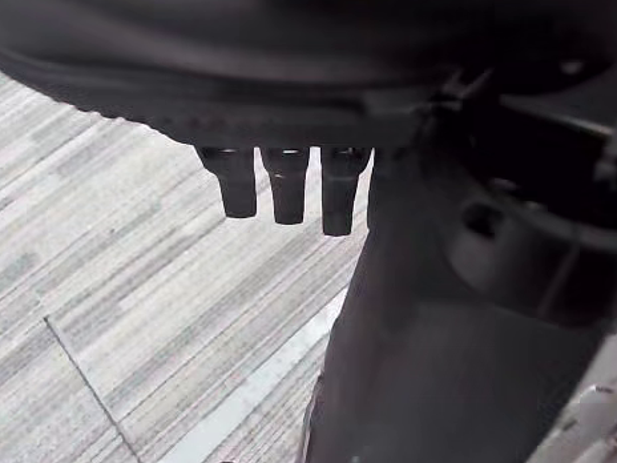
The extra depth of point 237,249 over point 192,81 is 0.57m.
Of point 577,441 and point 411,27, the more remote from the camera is point 577,441.
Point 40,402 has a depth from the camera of 0.57m.
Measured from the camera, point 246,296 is 0.60m away.
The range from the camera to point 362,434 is 0.10m.
